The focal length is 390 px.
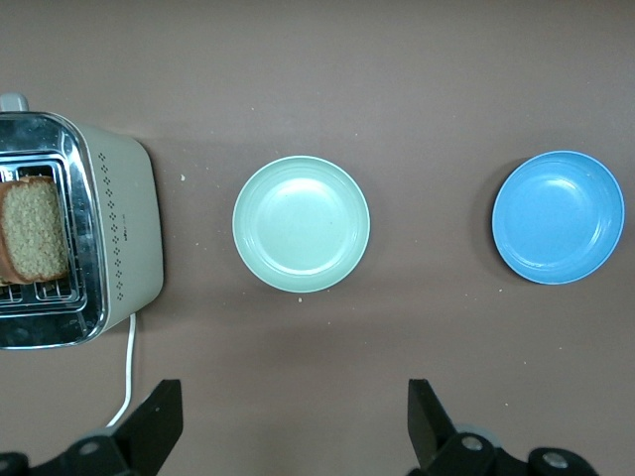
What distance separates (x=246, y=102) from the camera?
0.554 meters

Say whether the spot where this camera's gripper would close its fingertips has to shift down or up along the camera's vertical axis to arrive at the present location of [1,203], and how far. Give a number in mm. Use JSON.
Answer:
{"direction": "up", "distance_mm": 97}

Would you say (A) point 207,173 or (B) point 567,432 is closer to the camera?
(A) point 207,173

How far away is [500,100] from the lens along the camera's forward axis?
560 millimetres

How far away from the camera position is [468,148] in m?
0.567

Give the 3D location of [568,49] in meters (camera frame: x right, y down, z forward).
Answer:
(0.359, -0.280, 0.553)

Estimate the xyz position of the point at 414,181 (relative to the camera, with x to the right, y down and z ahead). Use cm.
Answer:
(13.9, -9.0, 57.2)

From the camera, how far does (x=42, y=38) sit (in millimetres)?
538

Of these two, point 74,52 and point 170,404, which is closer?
point 170,404

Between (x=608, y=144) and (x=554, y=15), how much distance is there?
0.669 ft

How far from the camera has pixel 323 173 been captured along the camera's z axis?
554 mm

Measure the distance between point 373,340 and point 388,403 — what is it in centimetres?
10.8

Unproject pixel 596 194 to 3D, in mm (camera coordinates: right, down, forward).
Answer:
(407, -70, 562)

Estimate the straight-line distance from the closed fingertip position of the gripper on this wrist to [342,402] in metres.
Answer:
0.491

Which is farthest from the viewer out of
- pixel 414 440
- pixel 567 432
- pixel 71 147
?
pixel 567 432

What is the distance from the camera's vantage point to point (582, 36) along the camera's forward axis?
551 mm

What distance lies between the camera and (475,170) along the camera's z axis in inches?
22.48

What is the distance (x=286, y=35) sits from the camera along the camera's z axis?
1.784 ft

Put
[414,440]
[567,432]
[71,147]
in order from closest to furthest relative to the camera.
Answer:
[414,440], [71,147], [567,432]

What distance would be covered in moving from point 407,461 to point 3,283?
24.25 inches

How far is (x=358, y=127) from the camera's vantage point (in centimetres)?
56.1

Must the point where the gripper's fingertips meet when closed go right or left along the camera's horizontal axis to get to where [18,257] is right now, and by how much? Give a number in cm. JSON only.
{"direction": "left", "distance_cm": 27.7}

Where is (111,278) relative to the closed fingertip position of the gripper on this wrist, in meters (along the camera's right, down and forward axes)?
(-0.220, -0.022, 0.257)

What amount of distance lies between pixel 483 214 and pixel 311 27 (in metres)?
0.372

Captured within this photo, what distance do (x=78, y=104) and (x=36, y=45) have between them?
0.096 meters

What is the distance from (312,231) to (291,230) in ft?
0.101

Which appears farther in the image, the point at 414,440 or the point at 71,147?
the point at 71,147
